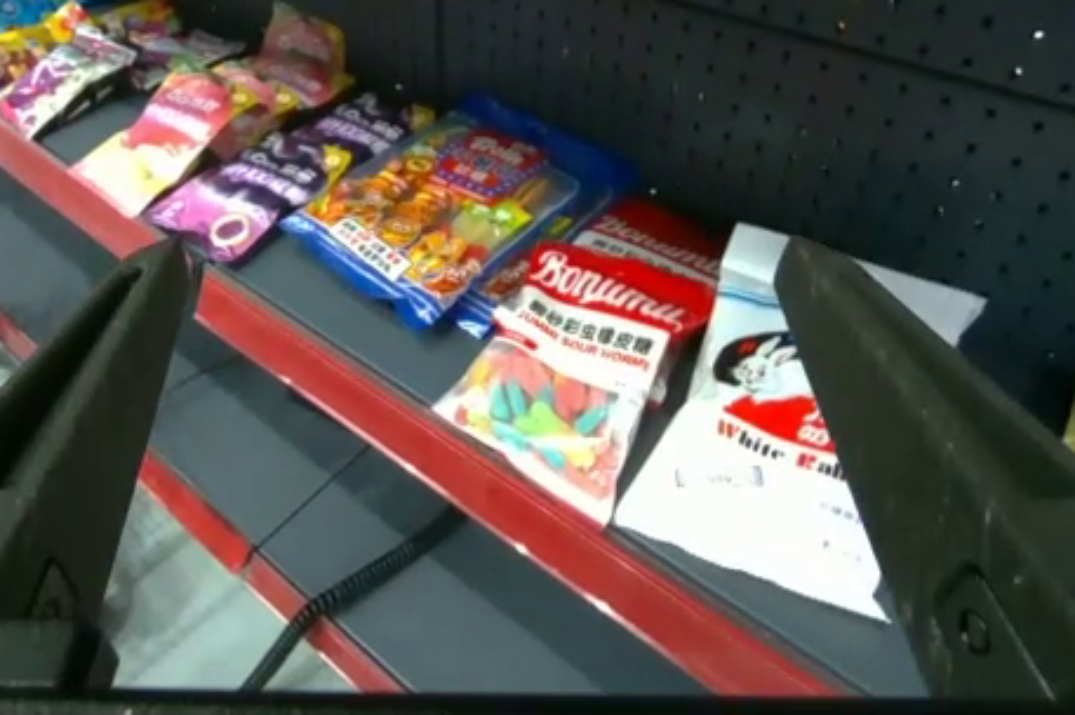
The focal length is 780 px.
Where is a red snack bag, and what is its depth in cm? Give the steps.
Pixel: (601, 316)
Opposite edges: (501, 307), (646, 399)
Size in pixels = √((646 − 501)² + (399 − 307)²) = 172 px
Actual size ≈ 11.3 cm
Depth = focal length × actual size / size in pixels = 780 × 11.3 / 172 = 51.2 cm
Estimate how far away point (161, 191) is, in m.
0.68
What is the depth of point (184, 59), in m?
0.87
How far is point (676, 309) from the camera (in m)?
0.50
